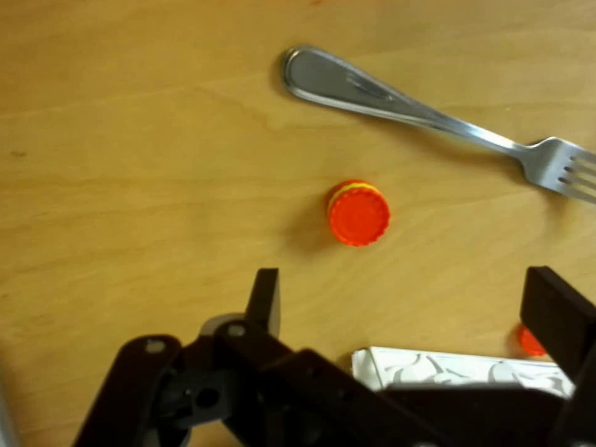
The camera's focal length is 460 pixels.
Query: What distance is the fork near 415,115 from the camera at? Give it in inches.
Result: It's 8.9 in away.
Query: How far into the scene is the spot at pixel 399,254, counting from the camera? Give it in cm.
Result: Approximately 26.1 cm.
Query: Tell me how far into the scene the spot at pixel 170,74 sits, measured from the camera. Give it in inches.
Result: The spot at pixel 170,74 sits about 8.4 in away.
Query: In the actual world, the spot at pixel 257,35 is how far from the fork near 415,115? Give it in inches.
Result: Just about 3.3 in.
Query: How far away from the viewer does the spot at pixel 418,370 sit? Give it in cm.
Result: Close to 27.1 cm.
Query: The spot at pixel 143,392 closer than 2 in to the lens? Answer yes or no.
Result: no
